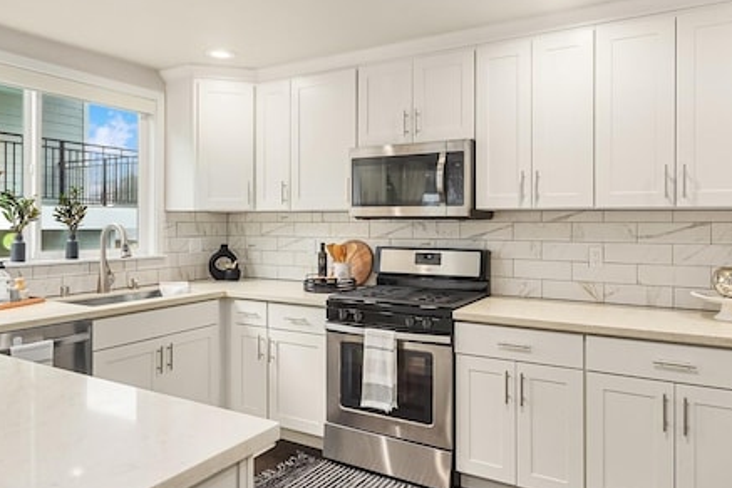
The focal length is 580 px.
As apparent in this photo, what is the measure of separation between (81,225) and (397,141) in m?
2.11

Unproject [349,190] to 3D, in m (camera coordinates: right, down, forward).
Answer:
(-0.10, -0.33, 3.59)

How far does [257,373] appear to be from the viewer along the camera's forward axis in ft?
11.9

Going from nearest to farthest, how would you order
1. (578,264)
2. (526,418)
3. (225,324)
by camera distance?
(526,418), (578,264), (225,324)

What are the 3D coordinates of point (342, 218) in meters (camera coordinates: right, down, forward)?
(-0.16, -0.17, 4.03)

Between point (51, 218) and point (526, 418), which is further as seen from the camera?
point (51, 218)

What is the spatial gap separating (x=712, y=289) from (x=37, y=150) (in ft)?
12.4

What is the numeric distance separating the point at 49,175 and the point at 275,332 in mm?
1661

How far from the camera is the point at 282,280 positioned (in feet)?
14.2

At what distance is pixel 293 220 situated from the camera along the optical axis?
14.0ft

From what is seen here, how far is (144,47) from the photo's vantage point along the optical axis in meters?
3.59

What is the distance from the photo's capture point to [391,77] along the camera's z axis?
3486 mm

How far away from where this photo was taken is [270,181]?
3.99 m

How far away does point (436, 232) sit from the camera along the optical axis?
3.61m

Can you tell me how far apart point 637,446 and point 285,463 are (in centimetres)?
186

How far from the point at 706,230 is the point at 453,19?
1.67 m

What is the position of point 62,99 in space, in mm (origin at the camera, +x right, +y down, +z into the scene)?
(-1869, -883, 3672)

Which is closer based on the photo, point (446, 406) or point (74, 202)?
point (446, 406)

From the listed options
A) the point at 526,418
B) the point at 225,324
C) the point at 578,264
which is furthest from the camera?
the point at 225,324

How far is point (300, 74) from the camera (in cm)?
386

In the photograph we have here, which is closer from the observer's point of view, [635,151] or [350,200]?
[635,151]

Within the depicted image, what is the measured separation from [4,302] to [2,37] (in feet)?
4.76

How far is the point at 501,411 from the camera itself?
107 inches
